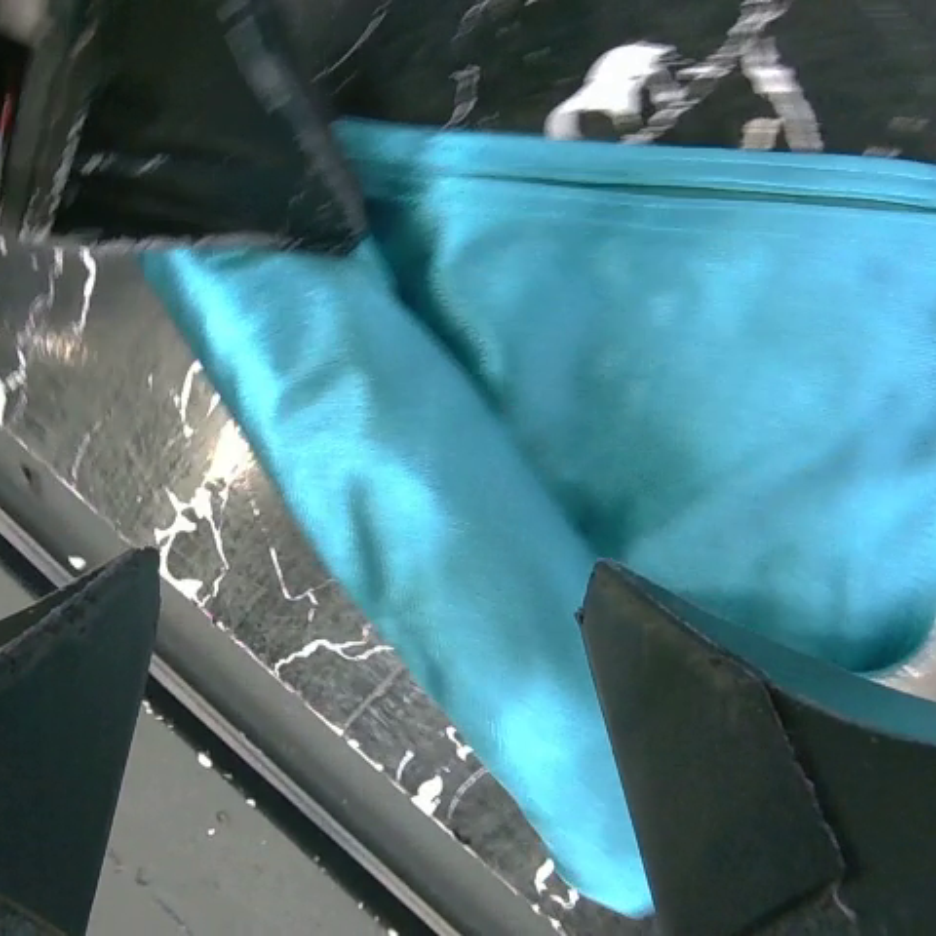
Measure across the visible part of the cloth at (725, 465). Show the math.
Physical span ≈ 16.9 cm
Endpoints: (472, 133), (879, 667)
Span in the image = √((879 − 472)² + (667 − 133)²) = 671 px
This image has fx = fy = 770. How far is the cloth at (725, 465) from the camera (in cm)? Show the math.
Depth = focal length × physical span / span in the image = 770 × 16.9 / 671 = 19.4 cm
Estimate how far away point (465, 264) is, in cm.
20.1
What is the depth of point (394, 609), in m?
0.186
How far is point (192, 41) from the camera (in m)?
0.131
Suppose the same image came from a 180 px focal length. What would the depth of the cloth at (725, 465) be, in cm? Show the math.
Depth = focal length × physical span / span in the image = 180 × 16.9 / 671 = 4.5 cm
